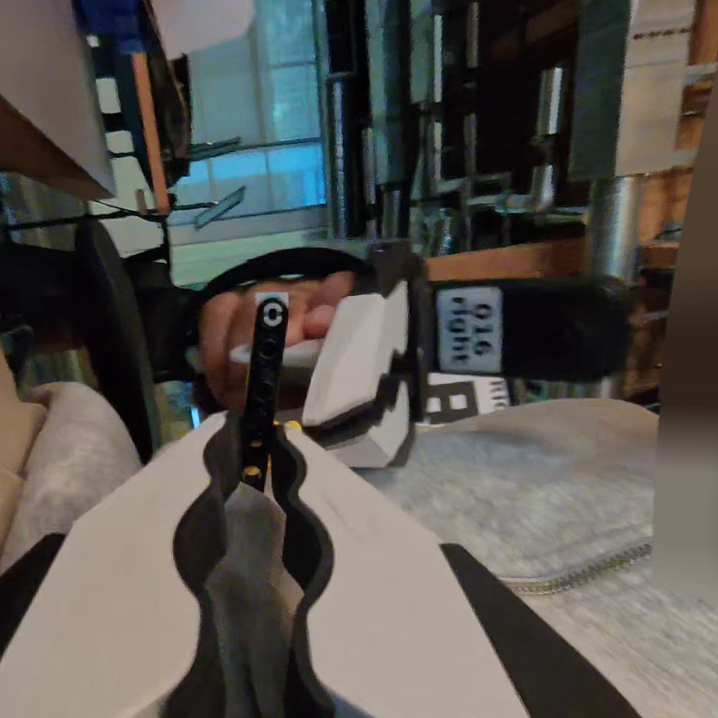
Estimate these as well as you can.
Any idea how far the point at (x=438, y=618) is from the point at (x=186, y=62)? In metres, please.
Around 1.92 meters.
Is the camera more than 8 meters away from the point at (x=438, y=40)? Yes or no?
No.
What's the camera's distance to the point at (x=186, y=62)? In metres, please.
Around 1.75 meters.
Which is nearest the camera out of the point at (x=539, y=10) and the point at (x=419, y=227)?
The point at (x=539, y=10).
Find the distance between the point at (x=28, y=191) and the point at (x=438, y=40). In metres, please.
Around 2.99 meters.
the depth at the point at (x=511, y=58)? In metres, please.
Around 4.45 meters.
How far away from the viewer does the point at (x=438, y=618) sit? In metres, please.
Around 0.08 meters.
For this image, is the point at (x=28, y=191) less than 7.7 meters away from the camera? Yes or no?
Yes.
